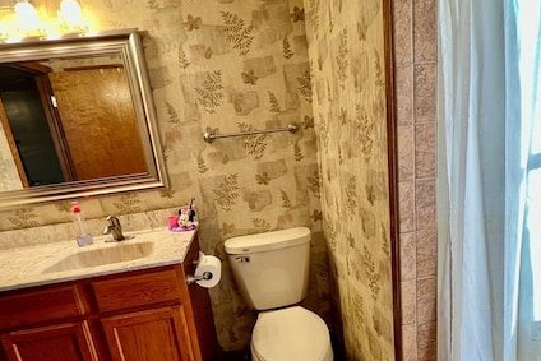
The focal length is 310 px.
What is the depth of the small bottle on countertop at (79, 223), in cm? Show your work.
Edge pixels: (73, 203), (89, 245)
Real size ~ 23.1 cm
Size in pixels = sqrt((89 - 73)**2 + (245 - 203)**2) = 45 px
Depth = focal length * real size / size in pixels = 310 * 23.1 / 45 = 159.1 cm
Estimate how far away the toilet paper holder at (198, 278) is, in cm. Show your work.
Edge pixels: (186, 279), (213, 275)
Real size ~ 12.7 cm
Size in pixels = sqrt((213 - 186)**2 + (279 - 275)**2) = 27 px
Depth = focal length * real size / size in pixels = 310 * 12.7 / 27 = 145.8 cm
